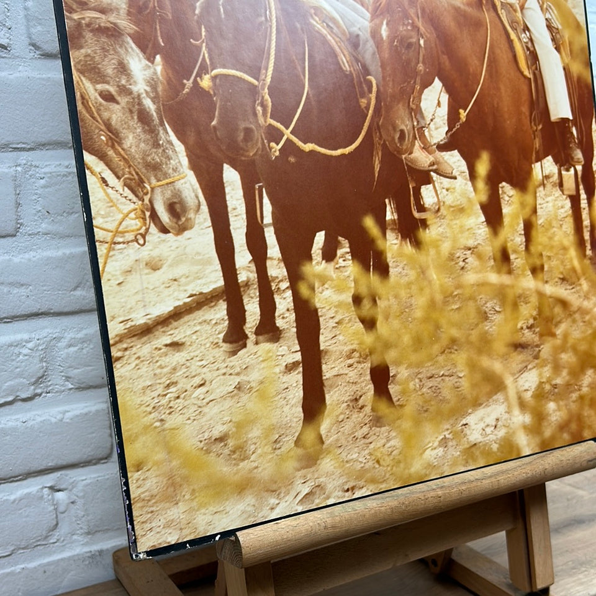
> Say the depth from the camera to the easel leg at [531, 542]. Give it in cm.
72.7 cm
